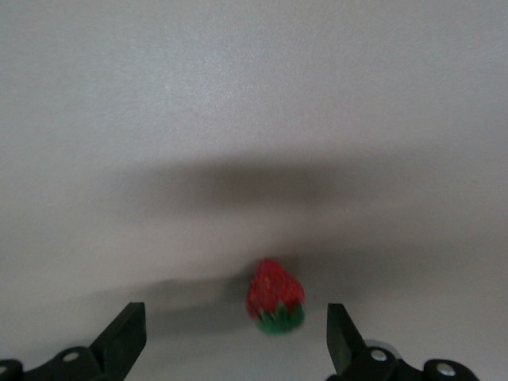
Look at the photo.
The depth of the berry is 6.3 inches.
Relative to the gripper, the berry is on the right.
